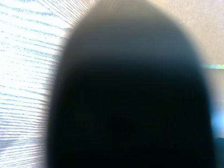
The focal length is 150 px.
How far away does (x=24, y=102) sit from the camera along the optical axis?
21.6cm

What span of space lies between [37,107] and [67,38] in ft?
0.40

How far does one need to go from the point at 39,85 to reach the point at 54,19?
0.10 m

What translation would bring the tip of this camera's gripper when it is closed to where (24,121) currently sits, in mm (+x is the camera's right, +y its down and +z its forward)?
(-127, 20, 124)

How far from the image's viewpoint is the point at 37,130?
237mm

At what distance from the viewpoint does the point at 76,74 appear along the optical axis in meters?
0.27

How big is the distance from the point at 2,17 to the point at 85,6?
0.487ft

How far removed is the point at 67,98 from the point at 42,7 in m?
0.14

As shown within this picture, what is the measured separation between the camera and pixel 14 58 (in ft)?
0.66

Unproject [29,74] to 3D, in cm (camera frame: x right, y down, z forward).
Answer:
(-11.5, -1.3, 21.9)

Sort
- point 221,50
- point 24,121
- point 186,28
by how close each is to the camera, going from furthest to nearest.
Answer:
1. point 221,50
2. point 186,28
3. point 24,121

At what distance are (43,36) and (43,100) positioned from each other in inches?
3.82

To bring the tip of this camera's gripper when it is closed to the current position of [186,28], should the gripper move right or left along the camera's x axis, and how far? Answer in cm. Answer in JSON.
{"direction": "right", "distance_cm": 30.3}

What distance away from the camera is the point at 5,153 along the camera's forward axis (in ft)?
0.66

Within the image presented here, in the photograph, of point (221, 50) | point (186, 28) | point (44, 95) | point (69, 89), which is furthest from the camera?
point (221, 50)

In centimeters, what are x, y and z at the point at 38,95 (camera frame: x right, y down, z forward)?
(-10.9, 1.7, 23.3)

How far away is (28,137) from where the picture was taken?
22.6 cm

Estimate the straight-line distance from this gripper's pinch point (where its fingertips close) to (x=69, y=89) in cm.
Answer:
18.8

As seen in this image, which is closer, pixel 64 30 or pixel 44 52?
pixel 44 52

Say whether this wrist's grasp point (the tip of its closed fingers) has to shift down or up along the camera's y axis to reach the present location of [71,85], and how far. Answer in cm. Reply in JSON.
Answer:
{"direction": "up", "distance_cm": 3.1}

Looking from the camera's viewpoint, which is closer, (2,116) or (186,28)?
(2,116)

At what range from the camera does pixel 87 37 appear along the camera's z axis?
0.990 ft

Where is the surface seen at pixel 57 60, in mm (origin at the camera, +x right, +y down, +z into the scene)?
(-90, -38, 253)

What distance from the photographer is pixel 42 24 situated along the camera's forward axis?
8.92 inches

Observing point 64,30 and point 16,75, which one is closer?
point 16,75

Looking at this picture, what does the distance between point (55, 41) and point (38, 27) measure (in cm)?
3.1

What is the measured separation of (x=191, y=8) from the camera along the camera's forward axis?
50.6 cm
